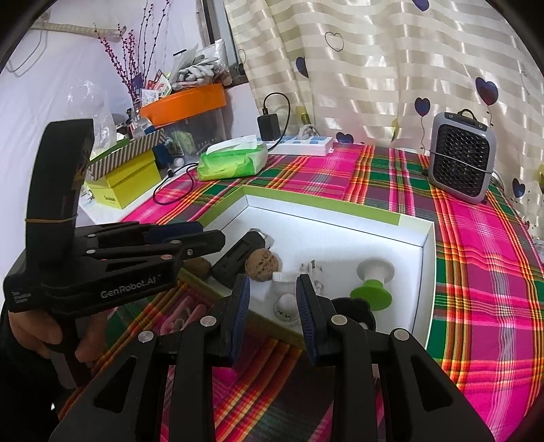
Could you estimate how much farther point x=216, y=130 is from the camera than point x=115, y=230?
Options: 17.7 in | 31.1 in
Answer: 17.7 in
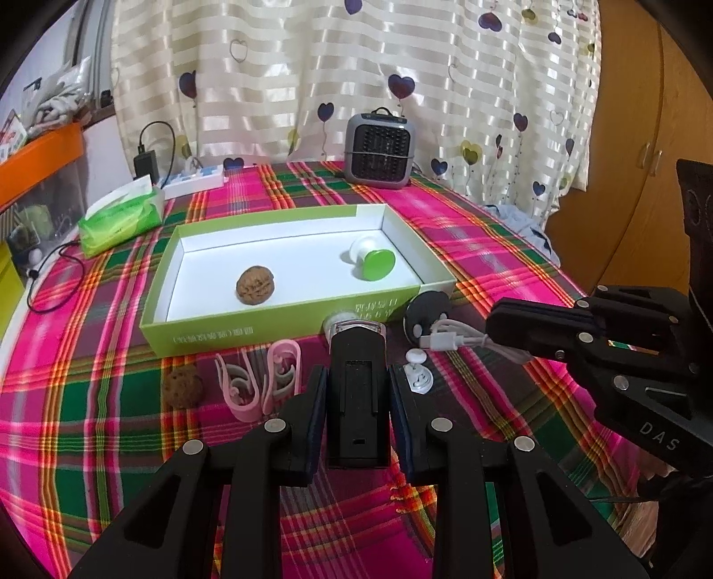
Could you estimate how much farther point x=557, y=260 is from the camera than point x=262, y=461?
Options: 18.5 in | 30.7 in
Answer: 18.5 in
